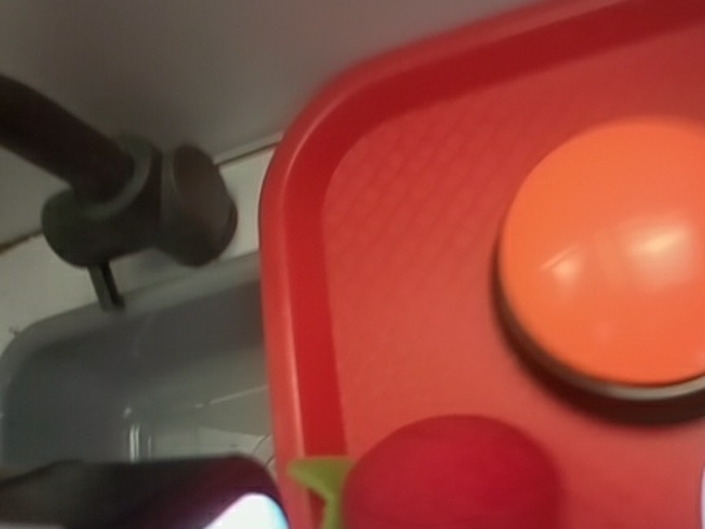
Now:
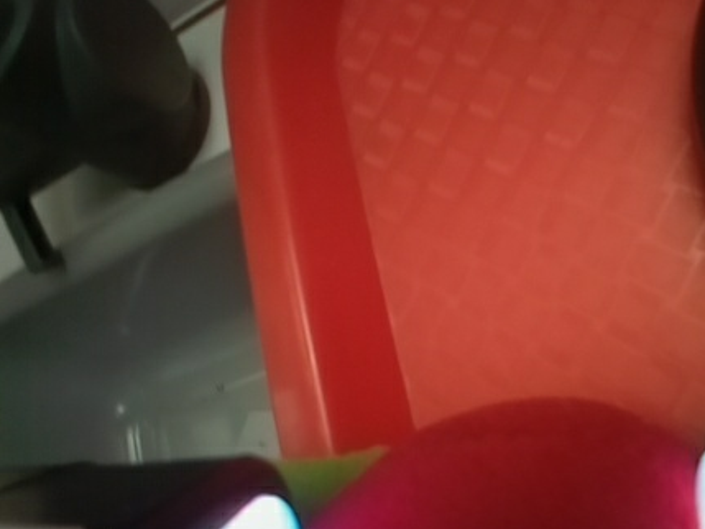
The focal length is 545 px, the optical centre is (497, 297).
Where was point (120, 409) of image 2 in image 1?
[127, 411]
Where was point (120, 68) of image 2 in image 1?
[194, 202]
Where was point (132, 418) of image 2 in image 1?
[135, 419]
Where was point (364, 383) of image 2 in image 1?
[318, 396]
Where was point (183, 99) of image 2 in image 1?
[224, 219]
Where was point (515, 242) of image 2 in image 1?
[406, 330]
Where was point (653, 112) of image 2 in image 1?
[480, 273]
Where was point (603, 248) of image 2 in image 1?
[448, 338]
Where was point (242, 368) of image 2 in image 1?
[225, 390]
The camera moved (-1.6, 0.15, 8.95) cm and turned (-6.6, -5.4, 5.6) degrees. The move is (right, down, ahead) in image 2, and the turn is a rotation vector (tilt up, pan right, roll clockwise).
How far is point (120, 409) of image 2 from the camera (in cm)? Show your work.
Match in image 1: (127, 411)
Lens distortion: too large to triangulate
Estimated depth ≈ 18.7 cm
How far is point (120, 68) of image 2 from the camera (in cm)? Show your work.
Match in image 1: (194, 202)
Lens distortion: too large to triangulate
Estimated depth ≈ 10.9 cm
